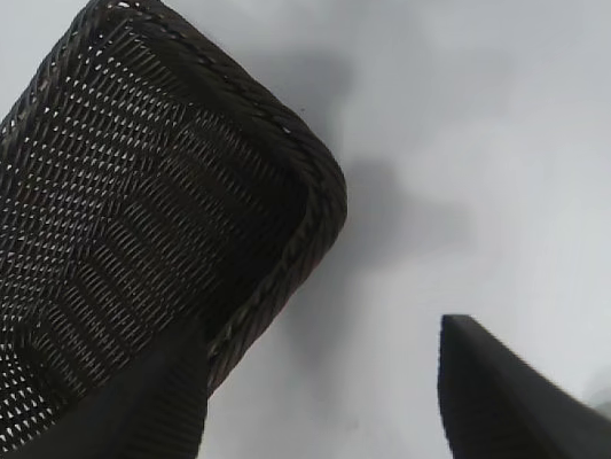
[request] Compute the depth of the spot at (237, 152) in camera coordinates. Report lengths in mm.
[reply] 373
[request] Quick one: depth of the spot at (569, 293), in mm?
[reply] 300
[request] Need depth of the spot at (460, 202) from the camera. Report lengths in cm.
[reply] 32.7
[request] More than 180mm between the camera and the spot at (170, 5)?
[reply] Yes
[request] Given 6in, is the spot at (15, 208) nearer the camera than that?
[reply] No
